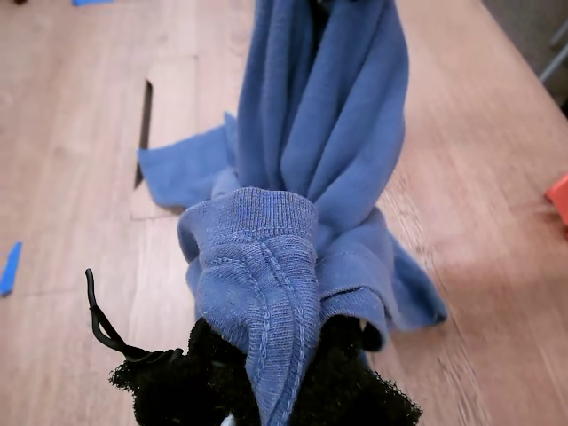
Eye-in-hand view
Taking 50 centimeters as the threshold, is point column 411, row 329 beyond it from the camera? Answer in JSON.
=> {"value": false}
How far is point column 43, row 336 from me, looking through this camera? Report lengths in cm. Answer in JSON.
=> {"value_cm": 34.7}
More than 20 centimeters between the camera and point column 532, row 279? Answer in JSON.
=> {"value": true}
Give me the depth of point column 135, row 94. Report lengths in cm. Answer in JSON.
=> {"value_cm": 50.0}
